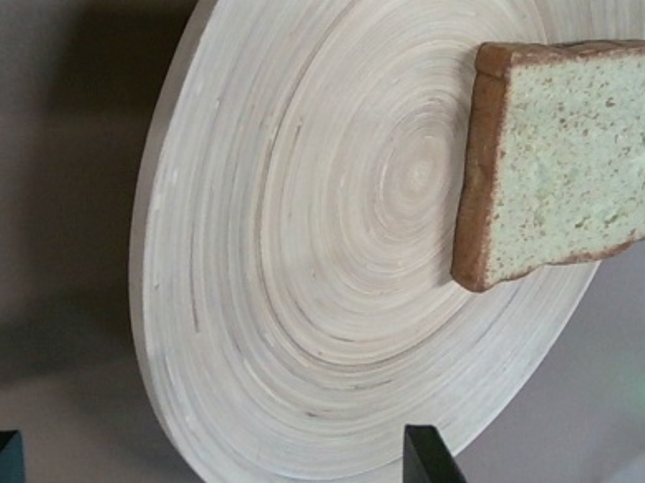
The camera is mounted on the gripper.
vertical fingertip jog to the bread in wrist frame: up 8 centimetres
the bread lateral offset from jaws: right 17 centimetres
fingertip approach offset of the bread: 14 centimetres
